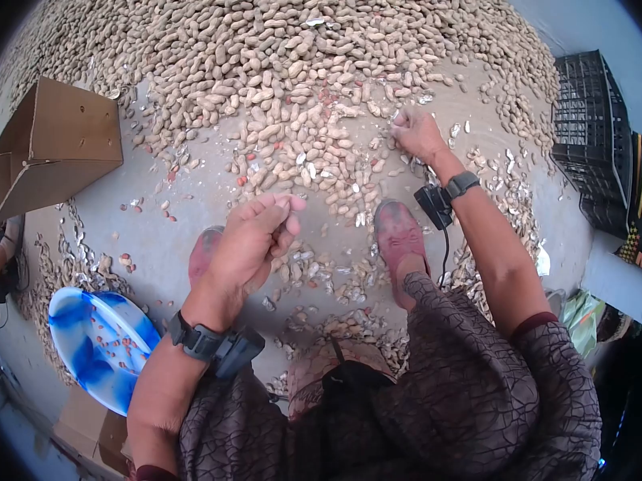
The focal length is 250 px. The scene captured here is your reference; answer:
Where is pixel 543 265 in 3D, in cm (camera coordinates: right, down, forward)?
(70.7, 7.8, 54.1)

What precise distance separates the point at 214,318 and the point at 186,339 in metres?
0.034

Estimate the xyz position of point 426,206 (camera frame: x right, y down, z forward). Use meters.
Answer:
(0.160, -0.052, 0.347)

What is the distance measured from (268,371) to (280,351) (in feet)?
0.242

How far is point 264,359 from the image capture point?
514 mm

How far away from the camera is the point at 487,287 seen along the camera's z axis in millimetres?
269

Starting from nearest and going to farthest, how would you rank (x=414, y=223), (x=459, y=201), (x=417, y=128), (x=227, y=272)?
(x=227, y=272) < (x=459, y=201) < (x=417, y=128) < (x=414, y=223)

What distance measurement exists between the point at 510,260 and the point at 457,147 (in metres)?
0.318

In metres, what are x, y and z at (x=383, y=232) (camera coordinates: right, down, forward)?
(0.113, -0.015, 0.438)

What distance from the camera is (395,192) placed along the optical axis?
46.2cm

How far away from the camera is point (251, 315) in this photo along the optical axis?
47.7 centimetres

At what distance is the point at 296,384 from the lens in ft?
1.465

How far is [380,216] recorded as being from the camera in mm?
444

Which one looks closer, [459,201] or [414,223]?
[459,201]

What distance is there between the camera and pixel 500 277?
247 millimetres

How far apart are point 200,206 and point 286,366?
15.85 inches

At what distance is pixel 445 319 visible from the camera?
0.203m

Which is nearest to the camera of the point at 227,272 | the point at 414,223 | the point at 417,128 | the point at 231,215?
the point at 227,272

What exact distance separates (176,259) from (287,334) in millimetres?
281

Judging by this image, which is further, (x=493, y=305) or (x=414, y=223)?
(x=414, y=223)

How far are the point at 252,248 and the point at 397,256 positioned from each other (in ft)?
0.960

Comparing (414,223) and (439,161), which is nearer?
(439,161)

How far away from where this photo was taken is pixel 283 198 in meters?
0.258
